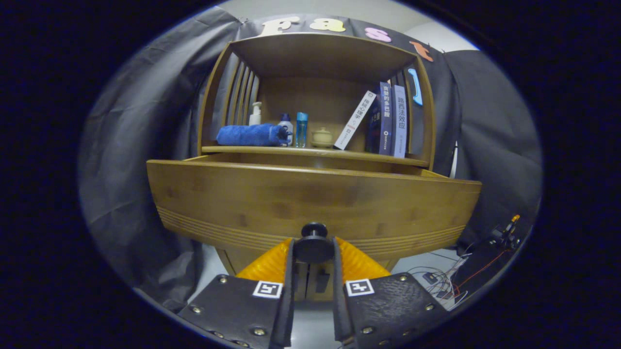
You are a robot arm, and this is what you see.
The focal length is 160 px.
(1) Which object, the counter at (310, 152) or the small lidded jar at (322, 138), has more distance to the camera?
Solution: The small lidded jar.
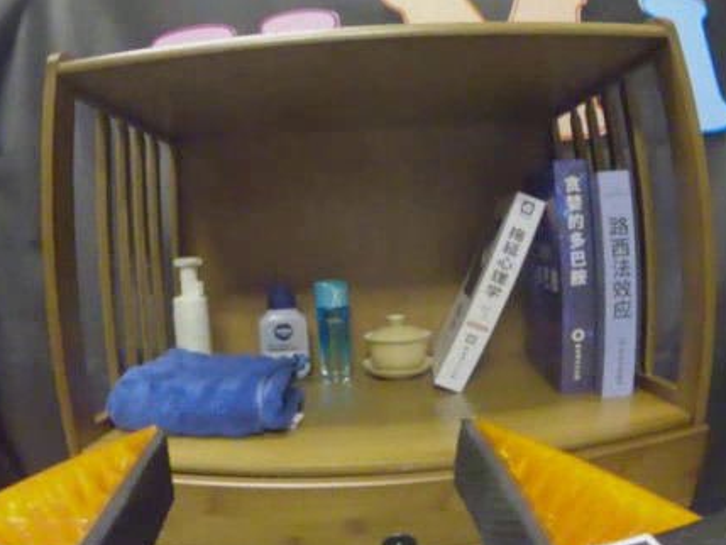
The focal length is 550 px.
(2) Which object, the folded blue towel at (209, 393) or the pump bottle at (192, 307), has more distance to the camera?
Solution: The pump bottle.
